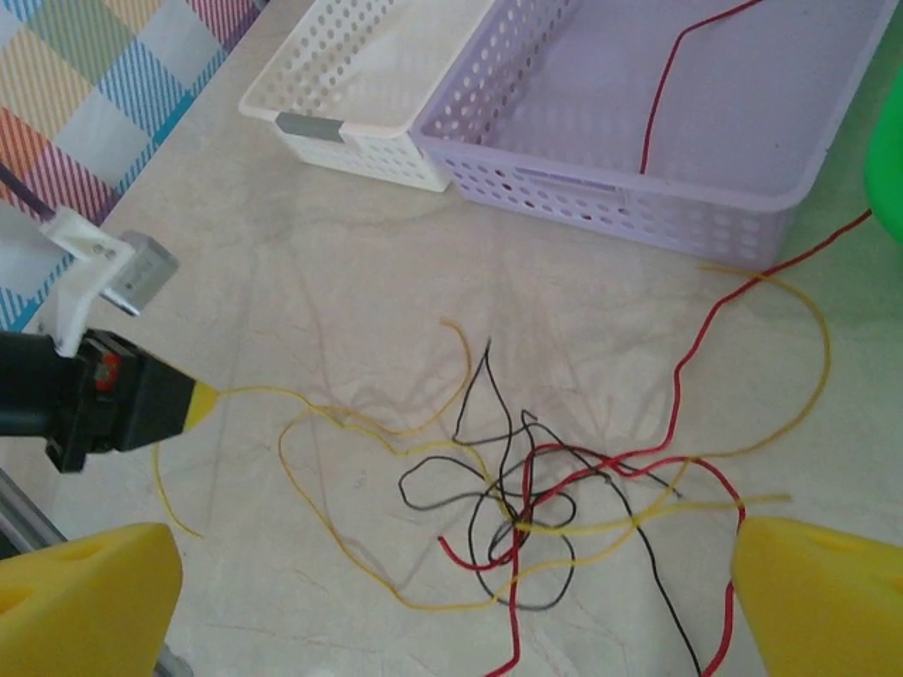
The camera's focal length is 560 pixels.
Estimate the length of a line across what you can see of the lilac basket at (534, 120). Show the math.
True size ≈ 24.9 cm
Opposite edges: (415, 134), (834, 134)
Size in the image = 834 − 415 = 419 px
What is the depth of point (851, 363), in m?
0.300
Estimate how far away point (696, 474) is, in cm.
30.6
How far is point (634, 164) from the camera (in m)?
0.408
